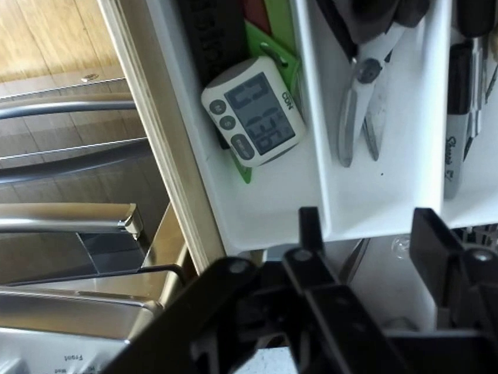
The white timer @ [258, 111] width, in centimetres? Around 6.3 centimetres, I'd say.
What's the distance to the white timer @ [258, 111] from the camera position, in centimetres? The white timer @ [258, 111] sits about 33.8 centimetres away.
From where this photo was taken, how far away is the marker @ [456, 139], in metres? About 0.352 metres from the camera.
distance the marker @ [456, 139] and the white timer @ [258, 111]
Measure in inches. approx 6.4 inches
